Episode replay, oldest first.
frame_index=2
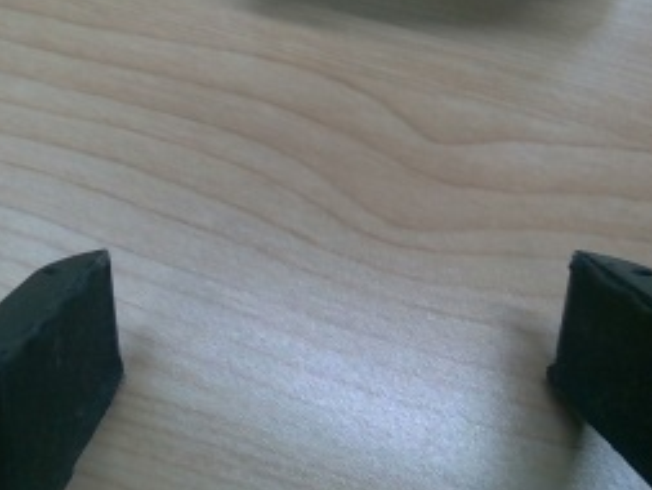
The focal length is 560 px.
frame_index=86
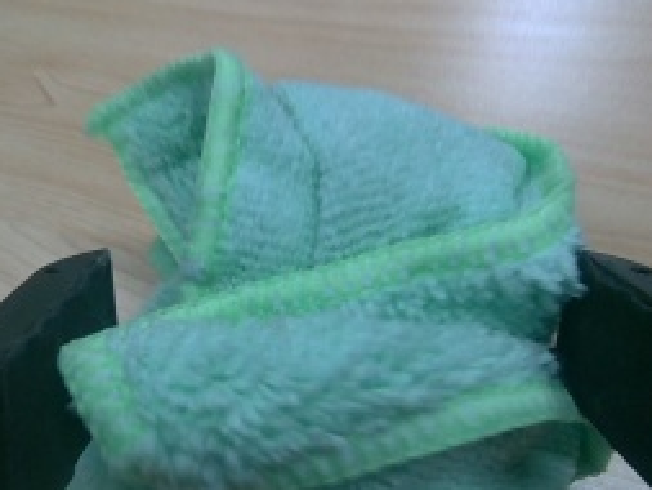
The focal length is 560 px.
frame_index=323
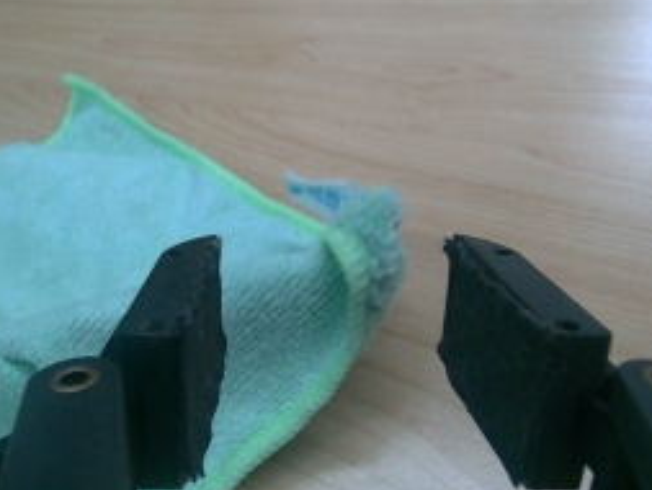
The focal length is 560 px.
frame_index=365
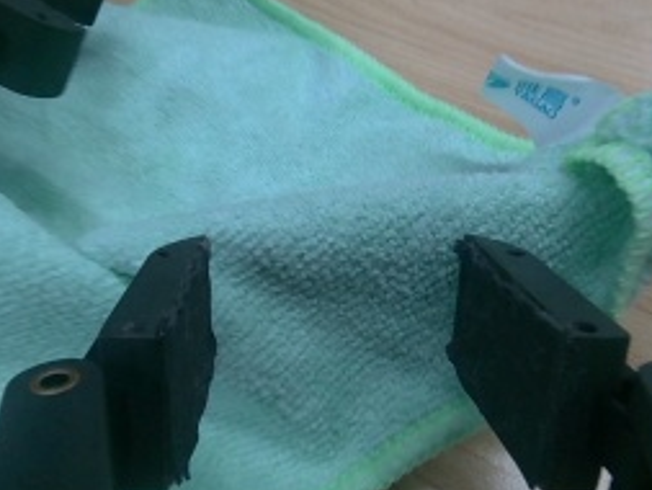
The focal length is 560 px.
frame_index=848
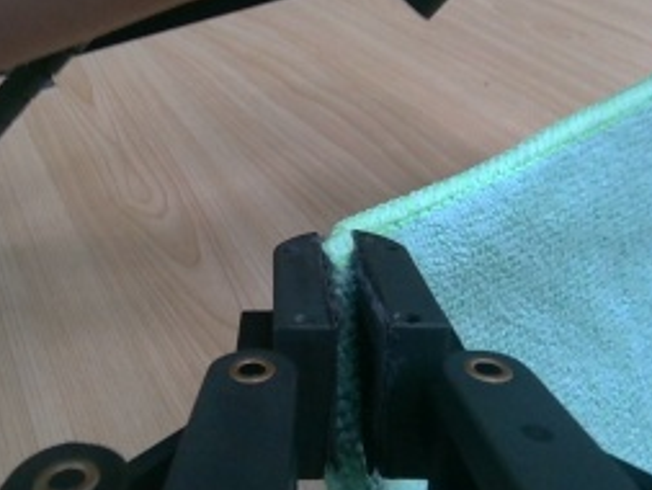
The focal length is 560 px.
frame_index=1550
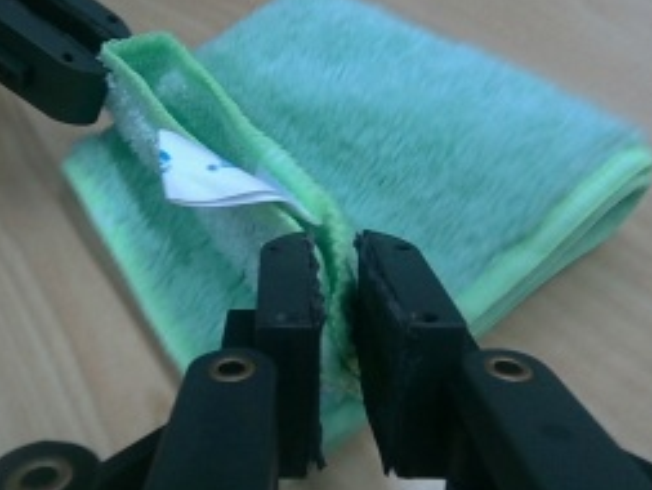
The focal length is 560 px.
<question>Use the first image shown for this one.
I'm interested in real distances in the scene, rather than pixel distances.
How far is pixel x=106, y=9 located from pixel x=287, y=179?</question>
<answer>7.4 cm</answer>
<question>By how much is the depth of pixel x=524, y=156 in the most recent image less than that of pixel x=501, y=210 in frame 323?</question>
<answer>8.4 cm</answer>
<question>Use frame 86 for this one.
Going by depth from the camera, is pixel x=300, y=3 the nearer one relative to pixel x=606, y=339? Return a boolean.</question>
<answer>false</answer>
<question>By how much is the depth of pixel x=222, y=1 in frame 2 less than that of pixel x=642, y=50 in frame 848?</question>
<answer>22.1 cm</answer>
